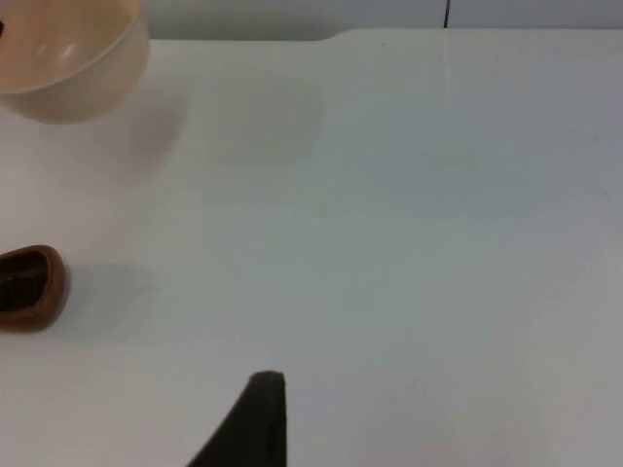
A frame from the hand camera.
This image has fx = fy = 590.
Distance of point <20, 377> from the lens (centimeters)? Approx. 44.0 centimeters
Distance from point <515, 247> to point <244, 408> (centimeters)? Approx. 43.7 centimeters
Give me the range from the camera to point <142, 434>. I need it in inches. Approx. 16.0 inches
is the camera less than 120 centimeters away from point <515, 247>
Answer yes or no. Yes
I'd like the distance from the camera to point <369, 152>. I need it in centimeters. Approx. 58.2 centimeters
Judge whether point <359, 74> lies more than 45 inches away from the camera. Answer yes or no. No
